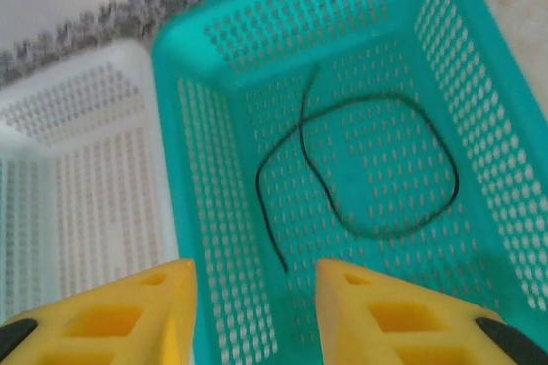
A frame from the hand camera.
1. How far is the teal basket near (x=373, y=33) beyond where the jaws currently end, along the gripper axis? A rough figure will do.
33 centimetres
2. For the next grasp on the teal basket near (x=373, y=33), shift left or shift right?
right
